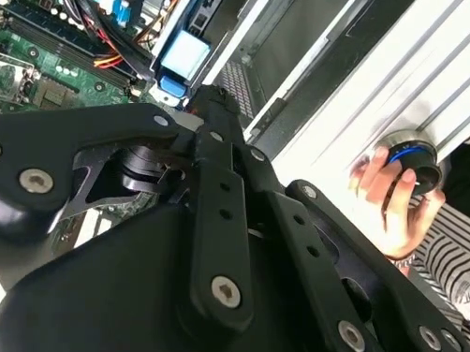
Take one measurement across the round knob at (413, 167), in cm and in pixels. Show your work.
Real span ~ 7.8 cm
Opposite edges: (400, 129), (423, 194)
Apparent span = sqrt((423 - 400)**2 + (194 - 129)**2) = 69 px
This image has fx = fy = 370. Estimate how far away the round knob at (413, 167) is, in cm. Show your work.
Depth = focal length * real span / apparent span = 370 * 7.8 / 69 = 41.8 cm
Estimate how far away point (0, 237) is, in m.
0.07
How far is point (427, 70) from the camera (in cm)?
39.8
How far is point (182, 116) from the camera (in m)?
0.14
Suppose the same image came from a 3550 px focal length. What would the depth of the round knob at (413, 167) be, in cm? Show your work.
Depth = focal length * real span / apparent span = 3550 * 7.8 / 69 = 401.3 cm
